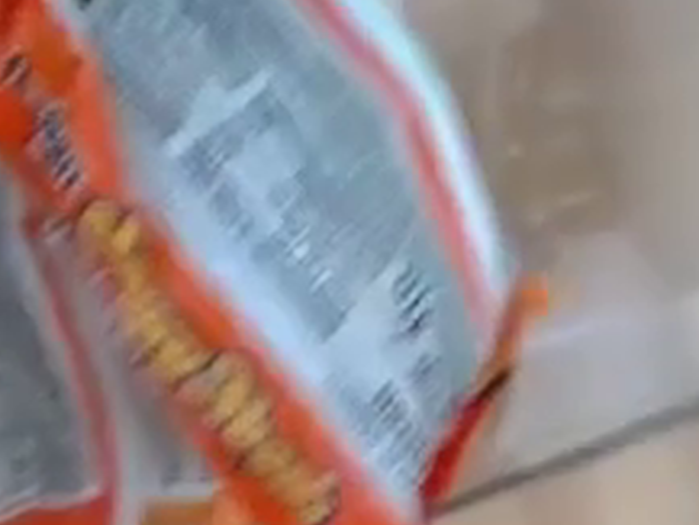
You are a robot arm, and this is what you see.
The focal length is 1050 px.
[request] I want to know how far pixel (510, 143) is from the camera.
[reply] About 28.0 centimeters
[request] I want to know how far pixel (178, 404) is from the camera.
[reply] About 15.0 centimeters
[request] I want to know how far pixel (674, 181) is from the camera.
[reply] About 27.2 centimeters
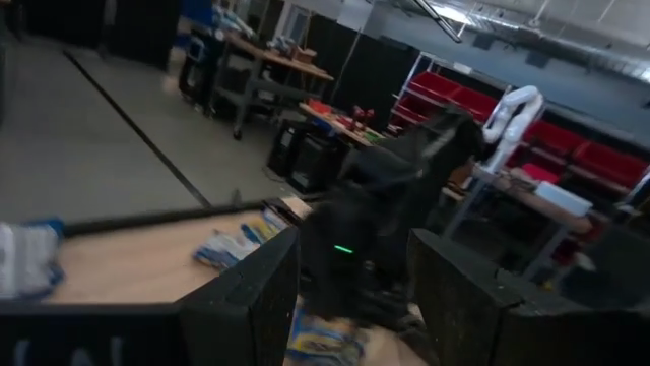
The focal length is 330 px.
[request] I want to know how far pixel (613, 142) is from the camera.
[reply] About 369.9 centimeters
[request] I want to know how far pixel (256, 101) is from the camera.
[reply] About 398.3 centimeters
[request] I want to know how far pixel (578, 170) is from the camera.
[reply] About 359.6 centimeters
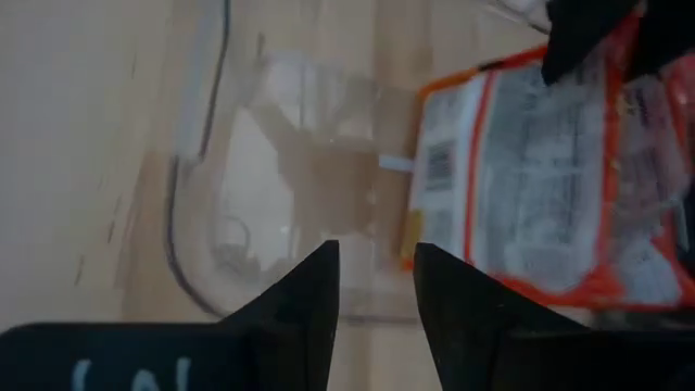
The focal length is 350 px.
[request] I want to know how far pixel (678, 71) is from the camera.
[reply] About 16.3 centimeters
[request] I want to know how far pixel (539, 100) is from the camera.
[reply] About 17.3 centimeters
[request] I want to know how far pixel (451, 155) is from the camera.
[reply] About 20.4 centimeters
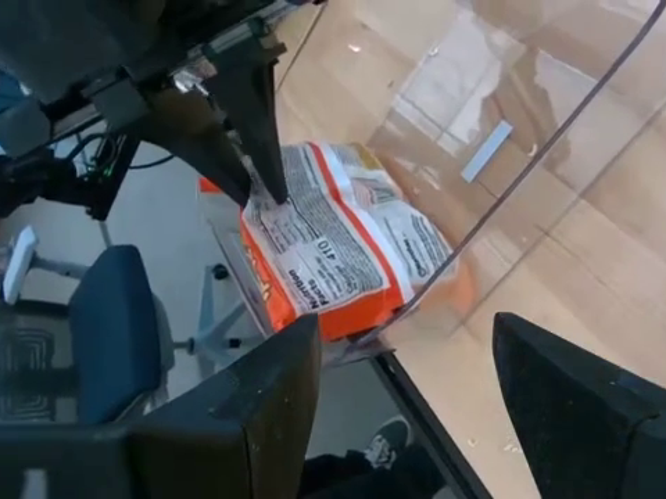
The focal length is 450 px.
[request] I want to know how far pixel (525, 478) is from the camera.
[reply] About 23.1 centimeters
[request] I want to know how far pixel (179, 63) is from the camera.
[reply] About 20.2 centimeters
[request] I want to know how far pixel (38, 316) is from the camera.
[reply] About 162.4 centimeters
